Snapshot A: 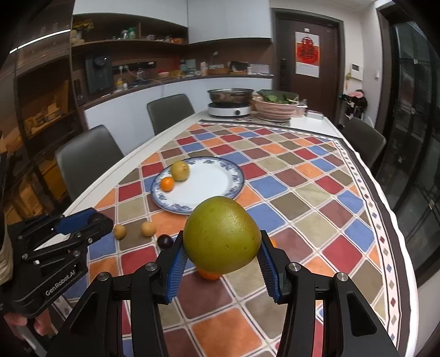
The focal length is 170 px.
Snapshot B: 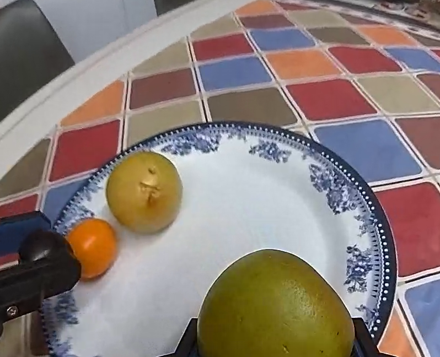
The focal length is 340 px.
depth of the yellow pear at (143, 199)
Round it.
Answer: roughly 0.18m
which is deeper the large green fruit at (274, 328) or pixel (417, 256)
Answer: pixel (417, 256)
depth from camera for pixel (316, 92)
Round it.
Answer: roughly 0.30m
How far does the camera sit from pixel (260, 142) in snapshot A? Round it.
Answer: roughly 0.58m
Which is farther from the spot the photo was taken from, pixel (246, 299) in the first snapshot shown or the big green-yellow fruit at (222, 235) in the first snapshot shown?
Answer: pixel (246, 299) in the first snapshot shown
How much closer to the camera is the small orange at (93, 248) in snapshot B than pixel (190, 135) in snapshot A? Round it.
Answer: 0.47m
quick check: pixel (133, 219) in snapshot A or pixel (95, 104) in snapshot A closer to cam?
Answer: pixel (133, 219) in snapshot A
